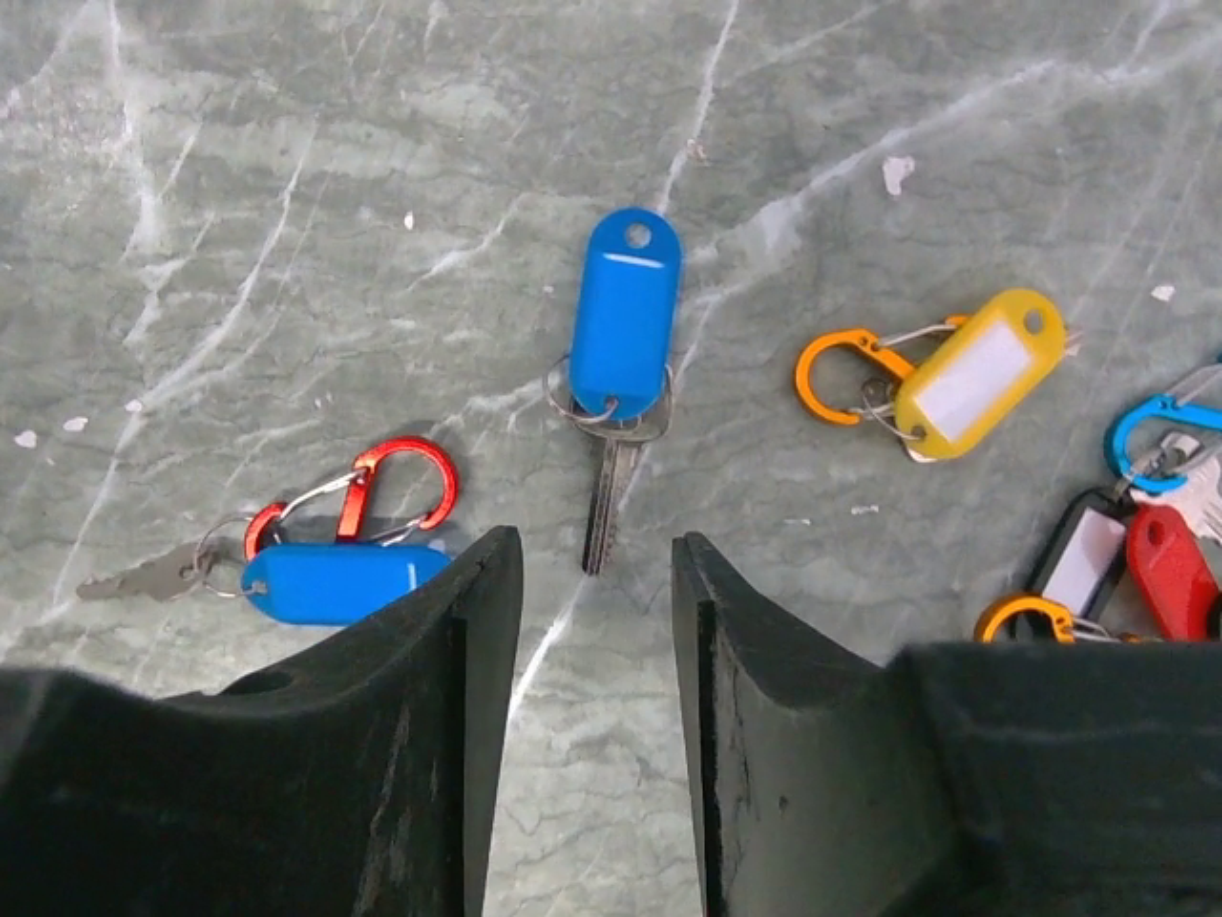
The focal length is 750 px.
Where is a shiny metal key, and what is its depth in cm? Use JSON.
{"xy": [172, 574], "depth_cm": 17.1}
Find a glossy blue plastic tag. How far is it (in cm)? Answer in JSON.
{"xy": [634, 253], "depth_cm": 16.8}
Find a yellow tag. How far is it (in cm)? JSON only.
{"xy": [986, 367], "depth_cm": 17.4}
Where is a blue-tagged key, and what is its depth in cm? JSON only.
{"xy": [302, 583], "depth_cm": 16.5}
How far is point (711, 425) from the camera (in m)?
0.180
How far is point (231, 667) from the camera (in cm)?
17.4
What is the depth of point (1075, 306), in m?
0.187
